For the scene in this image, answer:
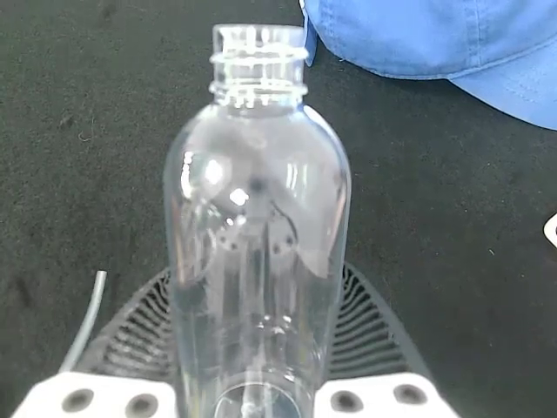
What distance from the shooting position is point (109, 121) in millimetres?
285

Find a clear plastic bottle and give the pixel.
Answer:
(256, 219)

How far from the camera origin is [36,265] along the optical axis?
0.255m

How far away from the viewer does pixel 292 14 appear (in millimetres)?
294

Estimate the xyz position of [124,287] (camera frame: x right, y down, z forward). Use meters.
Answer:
(-0.091, 0.051, 0.243)

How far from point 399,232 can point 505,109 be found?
0.337 feet

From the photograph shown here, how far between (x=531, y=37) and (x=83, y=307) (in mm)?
308

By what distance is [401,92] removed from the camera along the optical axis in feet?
0.852

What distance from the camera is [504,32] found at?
8.62 inches

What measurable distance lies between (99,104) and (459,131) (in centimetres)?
25.0

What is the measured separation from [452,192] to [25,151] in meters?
0.292

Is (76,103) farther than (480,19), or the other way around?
(76,103)

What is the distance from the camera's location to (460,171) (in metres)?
0.238

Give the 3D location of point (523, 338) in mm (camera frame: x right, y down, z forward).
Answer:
(131, 70, 207)

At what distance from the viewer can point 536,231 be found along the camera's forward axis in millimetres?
222

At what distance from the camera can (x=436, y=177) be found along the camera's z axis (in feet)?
0.785

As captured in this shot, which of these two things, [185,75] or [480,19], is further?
[185,75]
